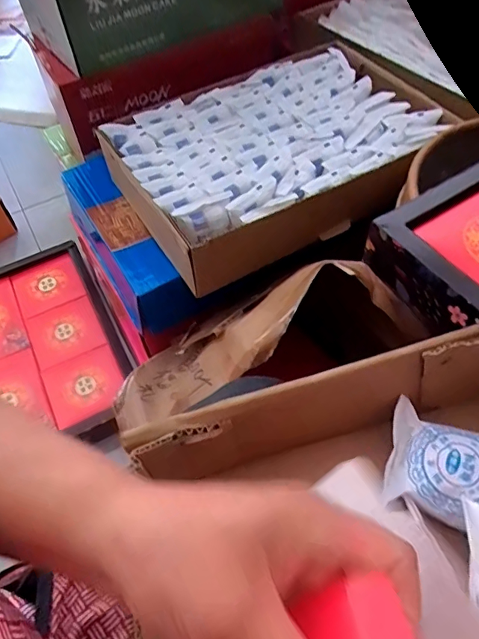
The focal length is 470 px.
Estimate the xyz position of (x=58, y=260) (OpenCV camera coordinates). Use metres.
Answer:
(-0.394, -0.129, 1.023)

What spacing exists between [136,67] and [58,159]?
1.091 feet

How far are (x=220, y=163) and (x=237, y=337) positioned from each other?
267mm

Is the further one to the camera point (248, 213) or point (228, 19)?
point (228, 19)

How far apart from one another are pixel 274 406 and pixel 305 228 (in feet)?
1.186

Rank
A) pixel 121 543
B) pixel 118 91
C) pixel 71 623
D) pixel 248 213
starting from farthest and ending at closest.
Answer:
pixel 118 91, pixel 248 213, pixel 71 623, pixel 121 543

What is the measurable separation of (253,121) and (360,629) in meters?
0.708

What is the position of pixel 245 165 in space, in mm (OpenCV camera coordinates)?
(9, -220, 669)

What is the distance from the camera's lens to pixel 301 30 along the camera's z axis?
959 millimetres

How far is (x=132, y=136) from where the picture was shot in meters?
0.734

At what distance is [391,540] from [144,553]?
0.091 m

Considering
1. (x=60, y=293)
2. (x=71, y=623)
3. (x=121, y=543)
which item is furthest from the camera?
(x=60, y=293)

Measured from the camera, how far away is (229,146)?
0.693 meters

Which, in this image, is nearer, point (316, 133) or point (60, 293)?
point (316, 133)

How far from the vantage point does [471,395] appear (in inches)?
14.67

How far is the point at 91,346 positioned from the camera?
875mm

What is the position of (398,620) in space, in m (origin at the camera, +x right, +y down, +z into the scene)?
(0.054, 0.103, 0.160)

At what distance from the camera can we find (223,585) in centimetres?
15.4

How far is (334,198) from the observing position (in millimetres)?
623

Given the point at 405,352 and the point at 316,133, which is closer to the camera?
the point at 405,352

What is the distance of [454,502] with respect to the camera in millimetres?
314

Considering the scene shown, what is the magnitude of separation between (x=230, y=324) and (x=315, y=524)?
1.471ft

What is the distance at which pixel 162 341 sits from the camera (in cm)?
72.8
